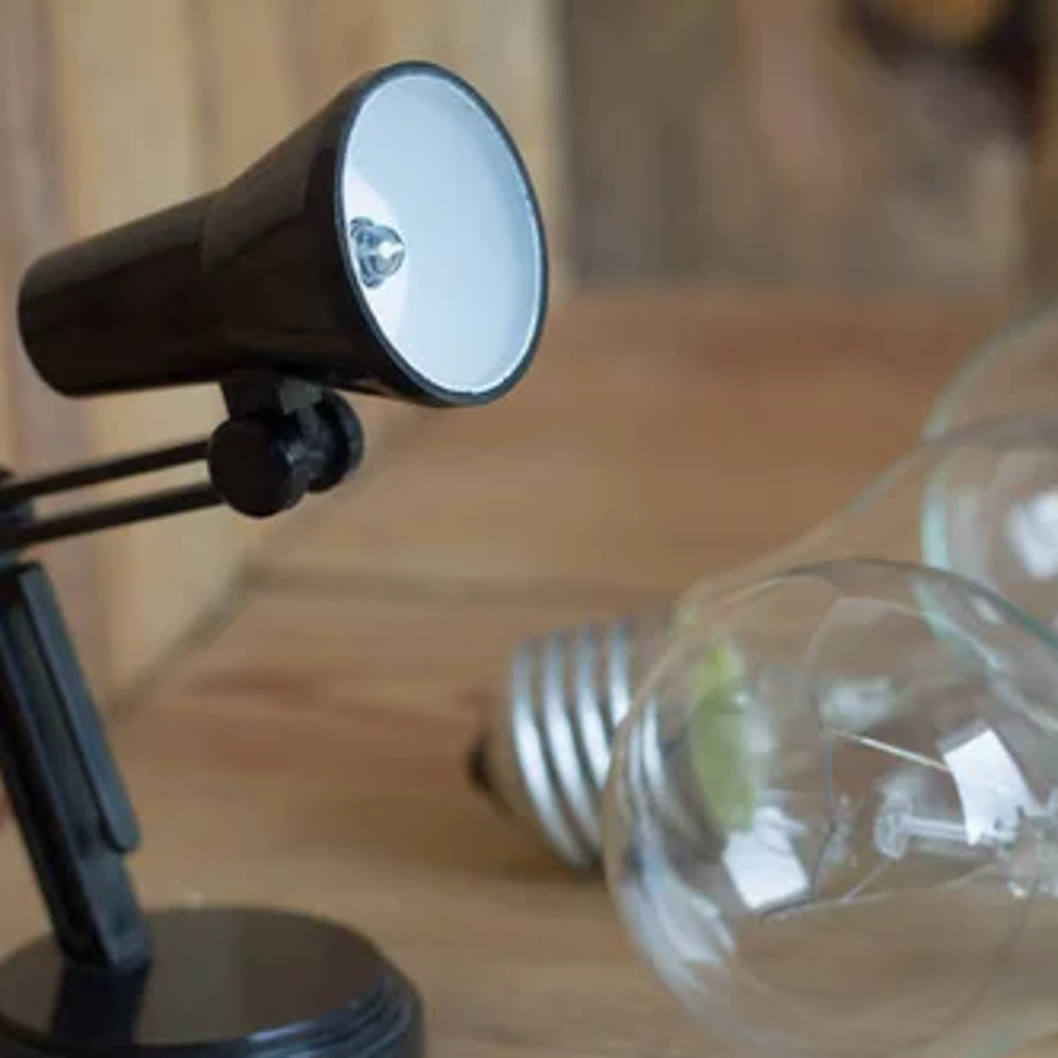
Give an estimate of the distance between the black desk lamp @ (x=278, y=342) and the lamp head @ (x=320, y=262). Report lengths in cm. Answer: 1.3 cm
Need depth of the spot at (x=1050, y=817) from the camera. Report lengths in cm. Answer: 40.2 cm
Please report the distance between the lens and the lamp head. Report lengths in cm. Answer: 34.6 cm
